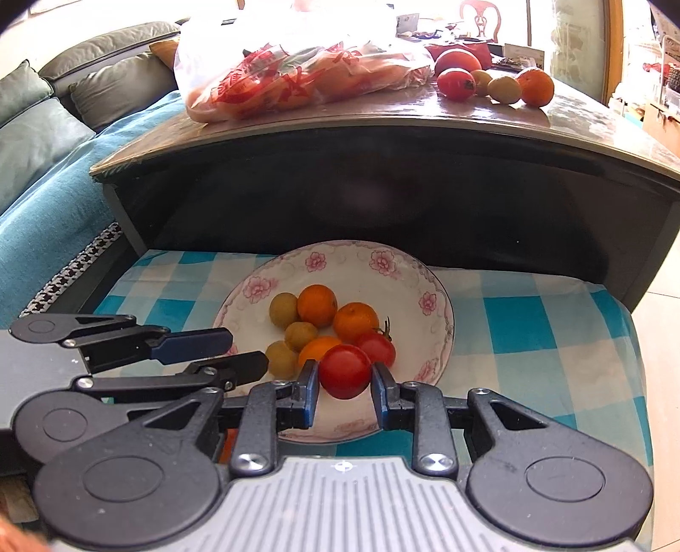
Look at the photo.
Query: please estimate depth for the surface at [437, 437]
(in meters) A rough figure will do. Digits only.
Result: 0.07
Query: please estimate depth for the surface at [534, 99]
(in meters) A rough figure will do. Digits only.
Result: 0.19
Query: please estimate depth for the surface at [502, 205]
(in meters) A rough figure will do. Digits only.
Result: 0.22
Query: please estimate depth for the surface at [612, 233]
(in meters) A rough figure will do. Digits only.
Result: 0.20
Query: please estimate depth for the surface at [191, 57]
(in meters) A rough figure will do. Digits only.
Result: 0.21
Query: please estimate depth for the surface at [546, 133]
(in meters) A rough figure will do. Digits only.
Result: 0.16
